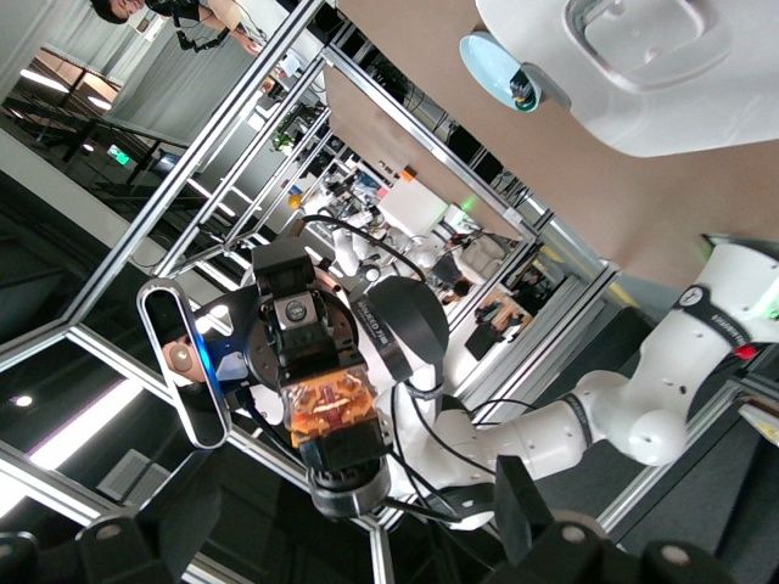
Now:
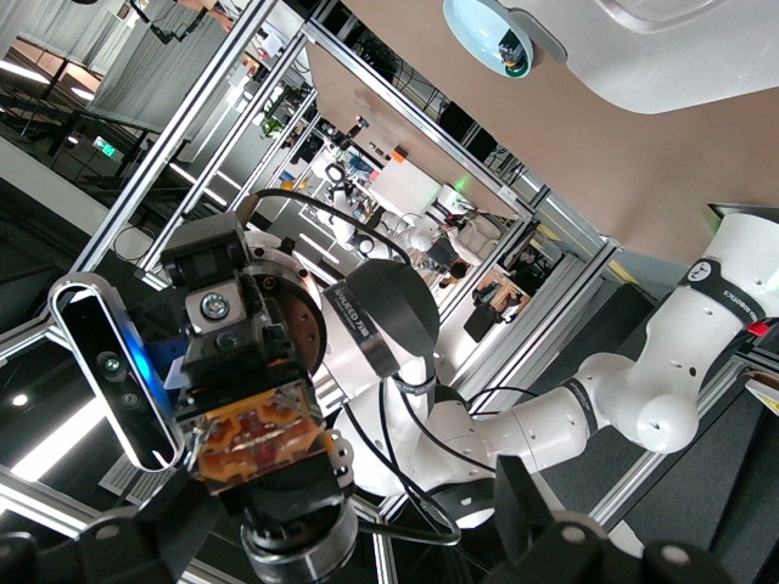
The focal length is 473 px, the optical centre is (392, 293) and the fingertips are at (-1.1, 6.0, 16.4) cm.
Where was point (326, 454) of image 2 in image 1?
[377, 419]
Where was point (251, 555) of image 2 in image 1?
[315, 491]
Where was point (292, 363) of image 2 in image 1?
[356, 353]
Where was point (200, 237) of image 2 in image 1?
[284, 259]
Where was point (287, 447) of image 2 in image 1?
[351, 411]
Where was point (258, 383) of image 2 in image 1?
[334, 365]
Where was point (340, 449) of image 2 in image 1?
[381, 420]
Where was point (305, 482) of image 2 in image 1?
[363, 439]
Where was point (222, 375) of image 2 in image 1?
[307, 358]
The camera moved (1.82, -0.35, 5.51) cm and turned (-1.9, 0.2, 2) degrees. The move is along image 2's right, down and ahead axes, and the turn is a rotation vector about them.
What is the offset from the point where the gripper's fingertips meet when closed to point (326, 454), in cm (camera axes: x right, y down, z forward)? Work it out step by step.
In image 1: (377, 419)
Lens distortion: small
Without the rotation = (377, 419) rotated by (1.9, -0.2, -2) degrees = (380, 403)
Disparity in x = 380 - 326 = 54 px
Pixels from centre = 380 - 392 = -12 px
Depth = (focal length * move right - pixels from centre * move ahead) / disparity = (473 * 1.82 - (-12) * 5.51) / 54 = (860.86 - (-66.12)) / 54 = 926.98 / 54 = 17.2 cm
Right of the camera = (x - centre x) * depth / focal length = (326 - 392) * 17.2 / 473 = -2.4 cm
Down from the camera = (y - centre y) * depth / focal length = (454 - 293) * 17.2 / 473 = 5.9 cm
From the fingertips = (right, down, depth) - fingertips = (-2.4, 5.9, 17.2) - (-1.1, 6.0, 16.4) = (-1.3, -0.1, 0.8) cm
Between the fingers? maybe
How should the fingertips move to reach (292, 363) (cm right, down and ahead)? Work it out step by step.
In image 1: (356, 353)
Lens distortion: small
Without the rotation = (356, 353) rotated by (1.9, -0.2, -2) degrees = (356, 338)
Disparity in x = 356 - 292 = 64 px
Pixels from centre = 356 - 392 = -36 px
Depth = (focal length * move right - pixels from centre * move ahead) / disparity = (473 * 1.82 - (-36) * 5.51) / 64 = (860.86 - (-198.36)) / 64 = 1059.22 / 64 = 16.6 cm
Right of the camera = (x - centre x) * depth / focal length = (292 - 392) * 16.6 / 473 = -3.5 cm
Down from the camera = (y - centre y) * depth / focal length = (363 - 293) * 16.6 / 473 = 2.5 cm
From the fingertips = (right, down, depth) - fingertips = (-3.5, 2.5, 16.6) - (-1.1, 6.0, 16.4) = (-2.4, -3.5, 0.2) cm
Between the fingers? no
